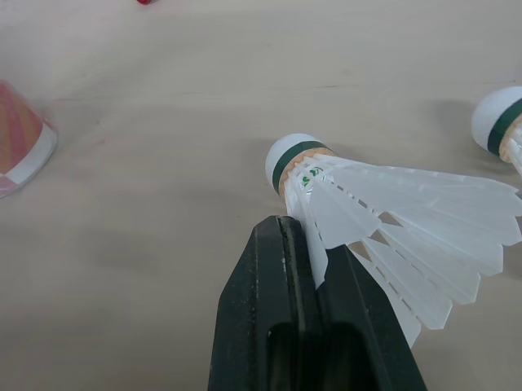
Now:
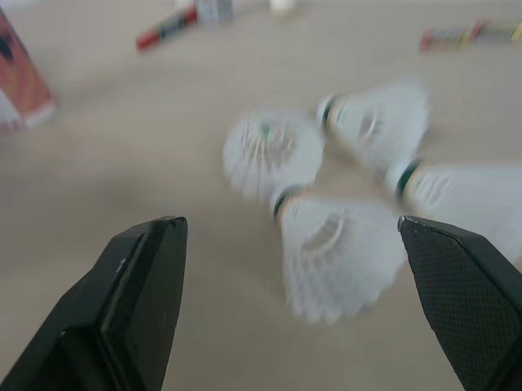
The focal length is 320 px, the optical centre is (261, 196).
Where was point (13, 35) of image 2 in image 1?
out of view
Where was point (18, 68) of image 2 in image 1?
out of view
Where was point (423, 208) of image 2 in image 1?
out of view
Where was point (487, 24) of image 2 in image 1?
out of view
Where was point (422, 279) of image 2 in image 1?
on the gripper
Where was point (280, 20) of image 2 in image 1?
out of view
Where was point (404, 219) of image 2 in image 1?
on the gripper
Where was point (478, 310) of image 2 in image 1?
on the gripper
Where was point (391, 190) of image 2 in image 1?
out of view
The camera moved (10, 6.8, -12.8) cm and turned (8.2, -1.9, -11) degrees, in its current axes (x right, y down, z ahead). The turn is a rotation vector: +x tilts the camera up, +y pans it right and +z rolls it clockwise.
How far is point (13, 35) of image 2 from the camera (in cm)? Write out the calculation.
In image 1: out of view, so can't triangulate
Depth by eye ≈ 27.3 cm
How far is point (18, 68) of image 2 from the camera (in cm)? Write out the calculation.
In image 1: out of view, so can't triangulate
Depth by eye ≈ 28.0 cm
